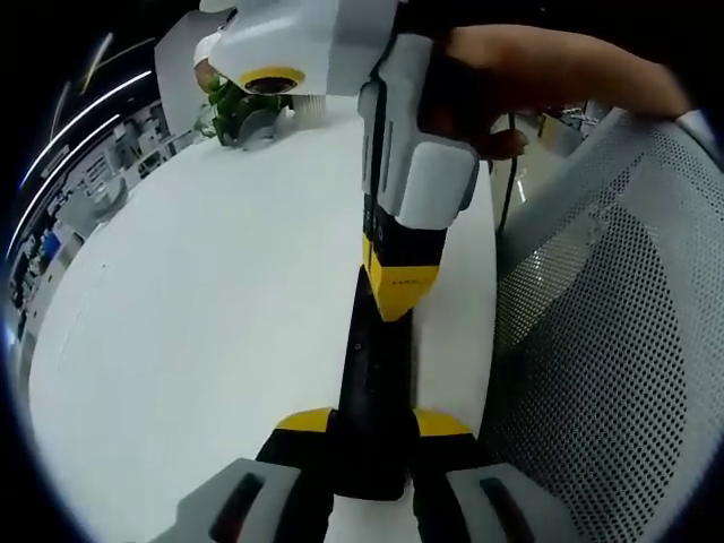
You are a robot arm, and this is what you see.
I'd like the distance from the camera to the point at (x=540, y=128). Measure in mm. 2811 millimetres
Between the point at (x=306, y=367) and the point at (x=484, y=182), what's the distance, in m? 0.31 metres
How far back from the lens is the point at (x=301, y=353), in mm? 144 millimetres
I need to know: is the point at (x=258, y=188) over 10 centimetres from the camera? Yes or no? Yes
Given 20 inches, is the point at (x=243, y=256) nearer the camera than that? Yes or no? Yes
